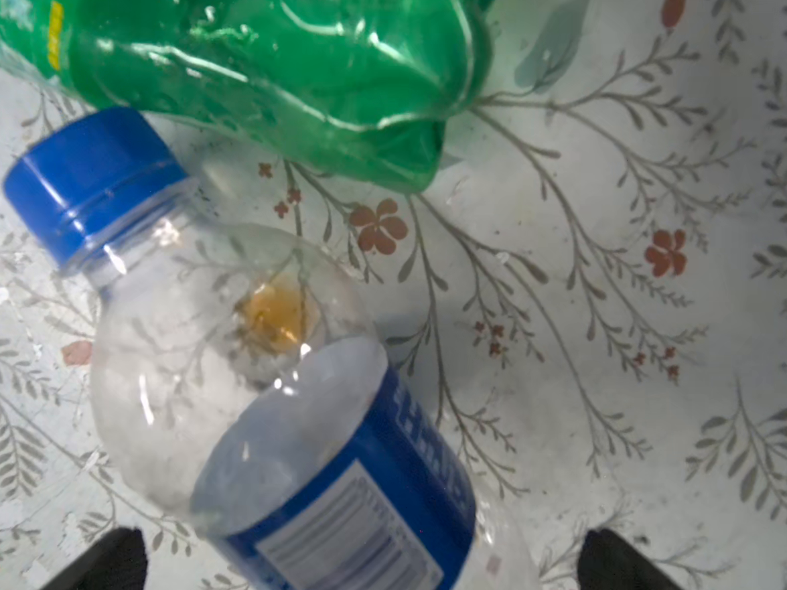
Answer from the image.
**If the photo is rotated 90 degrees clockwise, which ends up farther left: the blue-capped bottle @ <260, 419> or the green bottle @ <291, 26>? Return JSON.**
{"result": "the blue-capped bottle"}

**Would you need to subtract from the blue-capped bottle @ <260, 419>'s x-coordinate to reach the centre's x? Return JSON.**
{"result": "no"}

